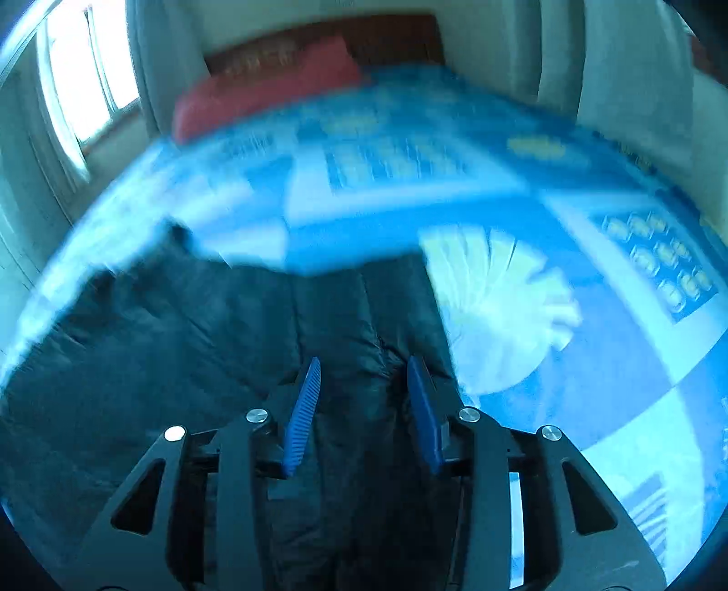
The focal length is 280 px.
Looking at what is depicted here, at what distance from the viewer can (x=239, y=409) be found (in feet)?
0.415

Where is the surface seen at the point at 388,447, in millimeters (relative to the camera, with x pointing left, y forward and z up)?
(-10, 106, -66)

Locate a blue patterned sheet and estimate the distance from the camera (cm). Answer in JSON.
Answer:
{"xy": [591, 363], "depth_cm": 12.2}

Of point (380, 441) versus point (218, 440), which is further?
point (380, 441)

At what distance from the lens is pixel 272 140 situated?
1.531 feet

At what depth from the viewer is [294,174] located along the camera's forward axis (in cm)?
32.6

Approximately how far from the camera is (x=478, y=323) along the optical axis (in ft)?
0.517

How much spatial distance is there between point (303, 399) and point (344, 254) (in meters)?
0.143

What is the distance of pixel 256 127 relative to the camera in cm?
59.3

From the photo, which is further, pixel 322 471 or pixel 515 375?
pixel 515 375

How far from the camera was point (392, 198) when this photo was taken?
0.253 m

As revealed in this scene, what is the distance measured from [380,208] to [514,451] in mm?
221

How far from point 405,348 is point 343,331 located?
35 mm

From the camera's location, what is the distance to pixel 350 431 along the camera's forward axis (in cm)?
11.3

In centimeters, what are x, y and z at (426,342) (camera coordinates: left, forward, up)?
(-2.9, 12.9, -2.3)

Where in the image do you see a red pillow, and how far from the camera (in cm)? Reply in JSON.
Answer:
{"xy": [274, 81], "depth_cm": 77.8}

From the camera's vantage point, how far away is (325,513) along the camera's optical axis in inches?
3.53

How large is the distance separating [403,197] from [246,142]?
451 mm

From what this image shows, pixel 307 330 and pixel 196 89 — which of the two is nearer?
pixel 307 330
